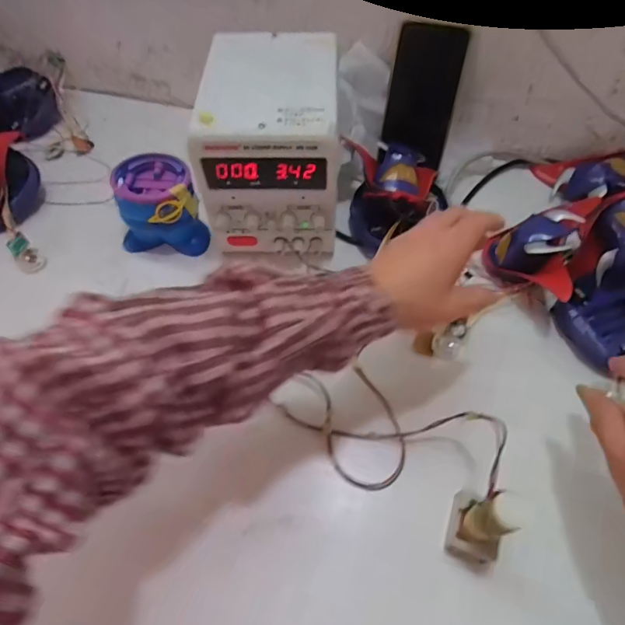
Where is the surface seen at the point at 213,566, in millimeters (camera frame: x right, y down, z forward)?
(-76, 194, 341)

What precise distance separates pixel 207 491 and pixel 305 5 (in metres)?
0.504

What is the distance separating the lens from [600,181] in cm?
47.8

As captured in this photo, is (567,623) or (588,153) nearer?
(567,623)

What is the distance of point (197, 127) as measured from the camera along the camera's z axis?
1.211 feet

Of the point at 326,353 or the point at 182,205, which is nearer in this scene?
the point at 326,353

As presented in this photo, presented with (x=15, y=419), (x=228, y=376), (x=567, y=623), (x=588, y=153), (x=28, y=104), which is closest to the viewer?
(x=15, y=419)

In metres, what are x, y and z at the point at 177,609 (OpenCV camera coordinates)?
(-0.099, 0.217, 0.327)

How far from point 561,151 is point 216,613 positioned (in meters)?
0.601

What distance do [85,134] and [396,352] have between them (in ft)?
1.636

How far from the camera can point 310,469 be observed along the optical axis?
37.2cm

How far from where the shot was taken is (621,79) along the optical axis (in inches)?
18.28

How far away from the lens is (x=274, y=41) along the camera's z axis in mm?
450

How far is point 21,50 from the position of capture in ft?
2.102

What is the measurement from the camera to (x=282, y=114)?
0.385 m

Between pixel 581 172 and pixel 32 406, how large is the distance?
0.559m

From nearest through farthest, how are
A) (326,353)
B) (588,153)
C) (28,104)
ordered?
(326,353), (588,153), (28,104)

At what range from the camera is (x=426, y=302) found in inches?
11.53

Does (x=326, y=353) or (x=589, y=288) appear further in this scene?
(x=589, y=288)

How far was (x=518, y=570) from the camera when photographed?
35.9 centimetres

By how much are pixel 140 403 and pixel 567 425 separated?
348mm

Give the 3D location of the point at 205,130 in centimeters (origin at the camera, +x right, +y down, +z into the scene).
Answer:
(-8.7, -14.9, 36.6)

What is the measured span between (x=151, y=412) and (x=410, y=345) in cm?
27.3
